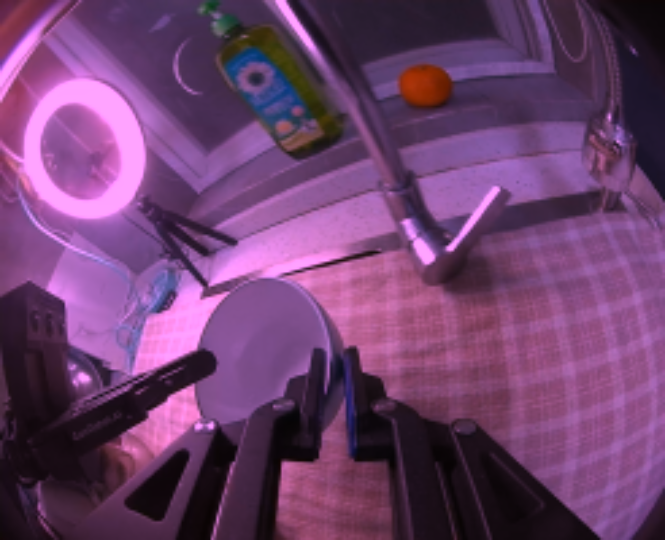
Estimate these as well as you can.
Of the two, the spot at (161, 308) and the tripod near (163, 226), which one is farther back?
the spot at (161, 308)
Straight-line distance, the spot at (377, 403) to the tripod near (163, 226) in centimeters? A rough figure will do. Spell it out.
forty-five centimetres
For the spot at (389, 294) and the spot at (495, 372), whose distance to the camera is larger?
the spot at (389, 294)
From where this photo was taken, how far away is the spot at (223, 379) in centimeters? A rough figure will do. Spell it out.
sixteen centimetres
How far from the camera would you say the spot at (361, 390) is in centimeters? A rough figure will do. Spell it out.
nine centimetres
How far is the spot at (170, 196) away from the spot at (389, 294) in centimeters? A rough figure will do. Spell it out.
fifty centimetres
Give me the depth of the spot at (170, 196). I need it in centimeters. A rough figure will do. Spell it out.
forty-five centimetres
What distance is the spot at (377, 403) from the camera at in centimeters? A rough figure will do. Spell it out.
eight centimetres
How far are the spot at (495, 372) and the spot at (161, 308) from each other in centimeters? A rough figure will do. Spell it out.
sixty-three centimetres
